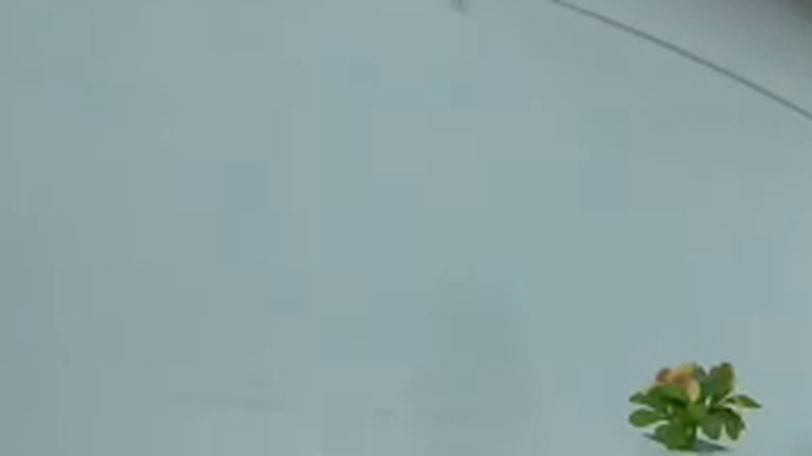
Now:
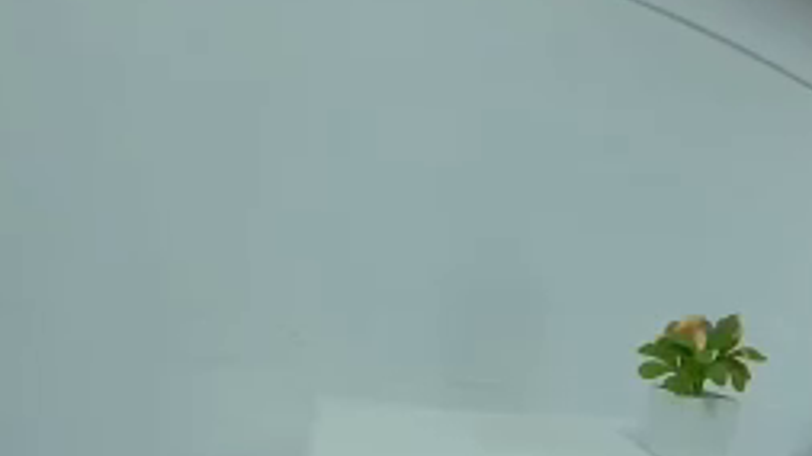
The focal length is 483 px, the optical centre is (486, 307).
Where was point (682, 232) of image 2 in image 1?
[669, 259]
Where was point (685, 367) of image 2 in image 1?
[677, 417]
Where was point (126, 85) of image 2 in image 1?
[108, 115]
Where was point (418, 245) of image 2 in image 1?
[404, 278]
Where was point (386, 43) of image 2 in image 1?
[371, 73]
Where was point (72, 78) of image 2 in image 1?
[53, 108]
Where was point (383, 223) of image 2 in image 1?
[368, 255]
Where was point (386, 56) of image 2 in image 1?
[371, 86]
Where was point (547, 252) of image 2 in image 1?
[534, 282]
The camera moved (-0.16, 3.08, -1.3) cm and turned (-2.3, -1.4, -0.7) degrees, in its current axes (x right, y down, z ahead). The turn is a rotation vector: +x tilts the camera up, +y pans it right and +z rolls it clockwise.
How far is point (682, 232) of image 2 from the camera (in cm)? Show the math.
Same point in image 1: (669, 259)
Lens distortion: too large to triangulate
Depth ≈ 132.8 cm
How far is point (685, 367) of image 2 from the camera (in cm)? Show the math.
Same point in image 1: (677, 417)
Lens distortion: too large to triangulate
Depth ≈ 43.2 cm
